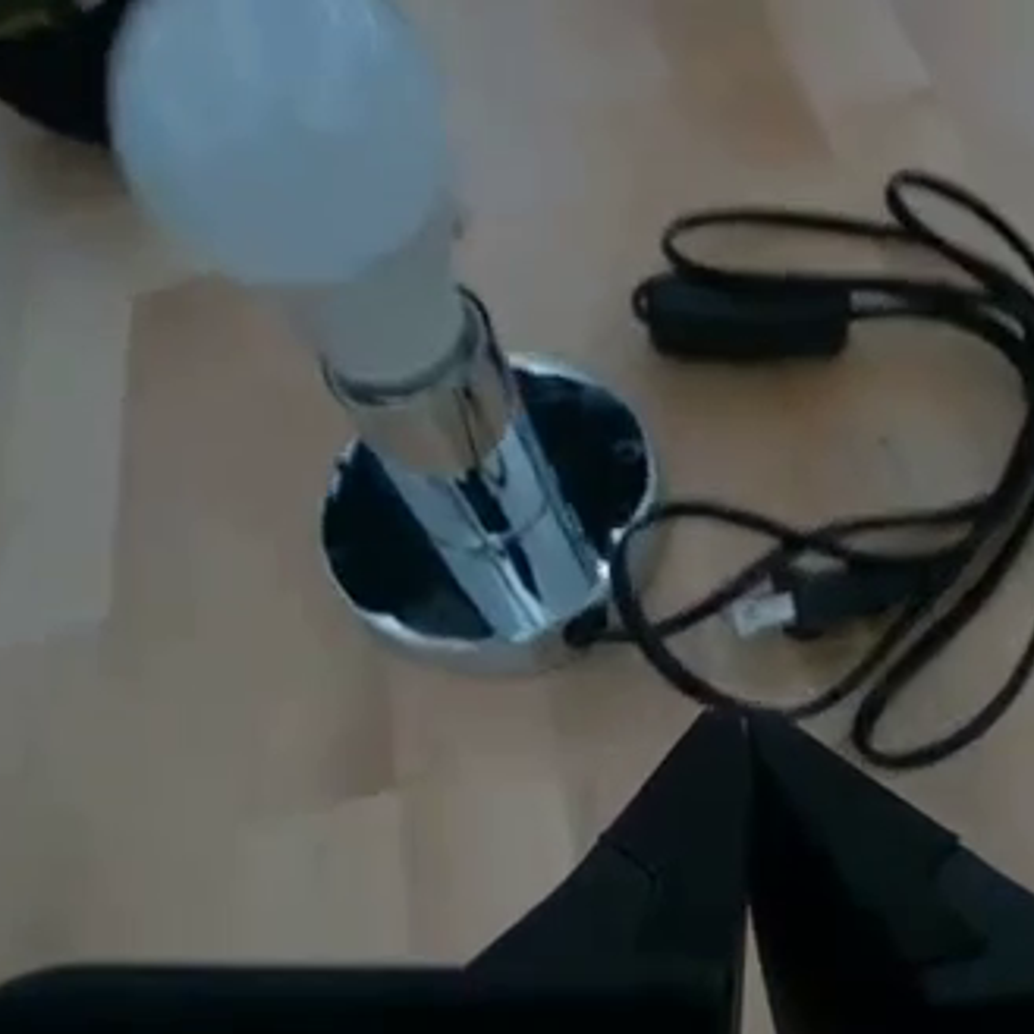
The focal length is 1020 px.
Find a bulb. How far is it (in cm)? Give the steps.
Position in the image: (275, 92)
Edges: (142, 205), (448, 175)
Apparent size = sqrt((448 - 142)^2 + (205 - 175)^2) = 307 px
Physical size ≈ 5.4 cm
Depth = focal length * physical size / apparent size = 1020 * 5.4 / 307 = 17.9 cm
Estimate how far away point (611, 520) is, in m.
0.28
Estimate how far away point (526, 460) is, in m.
0.26
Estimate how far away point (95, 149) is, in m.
0.43
